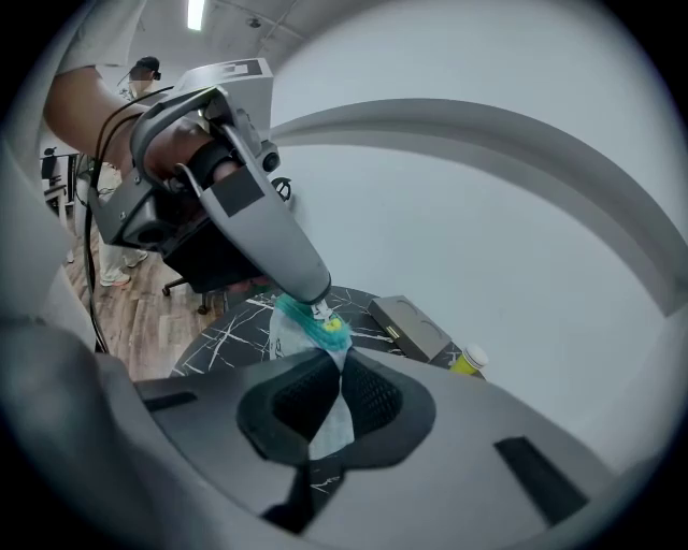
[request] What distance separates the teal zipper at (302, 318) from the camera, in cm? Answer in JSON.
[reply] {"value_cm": 11.1}
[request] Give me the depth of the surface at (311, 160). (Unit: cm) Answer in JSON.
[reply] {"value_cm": 107.1}
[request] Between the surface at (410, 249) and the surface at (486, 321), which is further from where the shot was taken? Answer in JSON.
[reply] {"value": "surface at (410, 249)"}
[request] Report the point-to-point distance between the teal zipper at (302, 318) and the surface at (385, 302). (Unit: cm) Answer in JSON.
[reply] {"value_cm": 43.4}
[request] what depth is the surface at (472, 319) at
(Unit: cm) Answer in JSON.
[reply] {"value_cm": 47.7}
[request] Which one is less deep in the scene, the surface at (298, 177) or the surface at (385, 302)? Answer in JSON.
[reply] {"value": "surface at (385, 302)"}
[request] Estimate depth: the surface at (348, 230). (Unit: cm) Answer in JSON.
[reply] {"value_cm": 85.8}
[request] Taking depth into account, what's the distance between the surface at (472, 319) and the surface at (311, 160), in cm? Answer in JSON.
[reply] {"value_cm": 135.6}
